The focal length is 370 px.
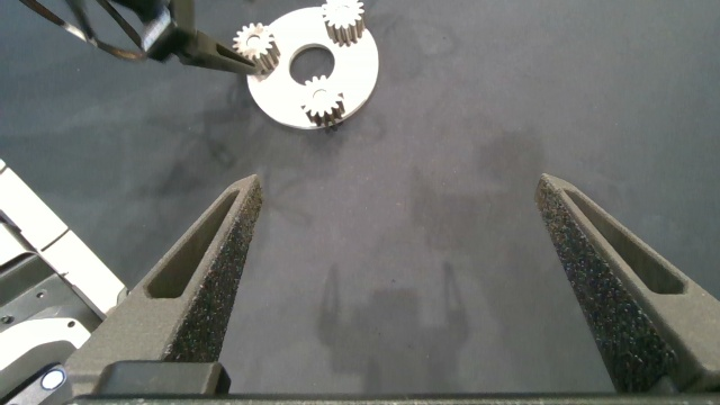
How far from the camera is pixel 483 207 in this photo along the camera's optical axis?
335 mm

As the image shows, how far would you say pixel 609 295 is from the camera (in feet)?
0.279

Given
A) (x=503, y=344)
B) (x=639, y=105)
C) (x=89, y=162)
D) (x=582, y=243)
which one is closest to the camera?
(x=582, y=243)

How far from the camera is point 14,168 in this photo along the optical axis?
39.2 cm

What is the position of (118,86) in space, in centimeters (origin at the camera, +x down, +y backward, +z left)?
(-13.0, -40.2, 27.3)

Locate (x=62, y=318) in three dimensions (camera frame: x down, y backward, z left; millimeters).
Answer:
(124, -387, 324)

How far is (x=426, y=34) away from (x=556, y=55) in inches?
5.13

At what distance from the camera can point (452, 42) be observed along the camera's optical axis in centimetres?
37.4

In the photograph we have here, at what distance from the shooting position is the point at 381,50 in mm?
380

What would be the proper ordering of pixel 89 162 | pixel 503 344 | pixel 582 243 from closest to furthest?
pixel 582 243 < pixel 503 344 < pixel 89 162

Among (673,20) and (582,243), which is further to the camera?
(673,20)

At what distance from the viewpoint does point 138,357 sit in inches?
2.55

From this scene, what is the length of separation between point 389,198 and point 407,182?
2.3 cm

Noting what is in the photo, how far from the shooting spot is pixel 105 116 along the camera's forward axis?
39.5 centimetres

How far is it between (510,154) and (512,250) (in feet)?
0.295

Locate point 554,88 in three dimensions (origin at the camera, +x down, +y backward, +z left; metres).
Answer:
(-0.112, -0.353, -0.184)

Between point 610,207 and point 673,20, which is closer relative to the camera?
point 610,207

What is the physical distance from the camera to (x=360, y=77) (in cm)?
36.4

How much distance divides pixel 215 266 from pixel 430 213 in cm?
26.9

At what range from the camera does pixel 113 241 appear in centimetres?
36.3

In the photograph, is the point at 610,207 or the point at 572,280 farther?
the point at 610,207

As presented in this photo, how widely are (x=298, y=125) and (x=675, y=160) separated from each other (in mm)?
350

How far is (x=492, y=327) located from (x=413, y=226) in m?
0.110
